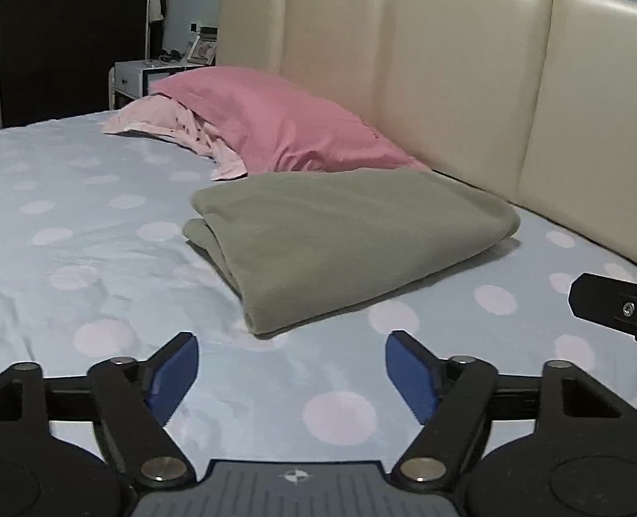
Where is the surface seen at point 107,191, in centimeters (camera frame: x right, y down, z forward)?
(-43.1, -13.4, 82.0)

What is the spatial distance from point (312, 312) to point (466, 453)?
1.540 ft

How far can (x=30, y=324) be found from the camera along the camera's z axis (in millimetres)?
453

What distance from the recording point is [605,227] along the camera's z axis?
0.811 metres

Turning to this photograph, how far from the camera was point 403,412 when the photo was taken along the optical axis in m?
0.423

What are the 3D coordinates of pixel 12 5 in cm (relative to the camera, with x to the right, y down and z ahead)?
(-159.0, -130.9, 159.4)

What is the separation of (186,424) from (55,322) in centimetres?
22.7

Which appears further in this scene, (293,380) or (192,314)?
(192,314)

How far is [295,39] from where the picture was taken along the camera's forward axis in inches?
53.58

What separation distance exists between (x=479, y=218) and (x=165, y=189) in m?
0.607

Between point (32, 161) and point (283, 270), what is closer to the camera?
point (283, 270)

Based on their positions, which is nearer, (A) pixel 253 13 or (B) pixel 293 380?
(B) pixel 293 380

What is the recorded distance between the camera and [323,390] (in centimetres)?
44.2

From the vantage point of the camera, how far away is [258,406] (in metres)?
0.412

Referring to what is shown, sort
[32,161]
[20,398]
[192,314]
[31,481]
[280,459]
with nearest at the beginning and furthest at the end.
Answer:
[31,481] → [20,398] → [280,459] → [192,314] → [32,161]

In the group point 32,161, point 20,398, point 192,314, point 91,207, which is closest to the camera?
point 20,398

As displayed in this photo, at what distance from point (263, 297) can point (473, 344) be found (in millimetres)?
267

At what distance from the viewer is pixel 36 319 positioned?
0.462 meters

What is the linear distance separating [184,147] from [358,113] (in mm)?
513

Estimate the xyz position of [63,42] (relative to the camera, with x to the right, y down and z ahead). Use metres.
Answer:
(-1.382, -1.170, 1.891)

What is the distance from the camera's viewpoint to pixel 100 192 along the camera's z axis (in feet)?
2.678

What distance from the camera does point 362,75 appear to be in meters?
1.195

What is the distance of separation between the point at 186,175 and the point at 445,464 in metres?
0.956
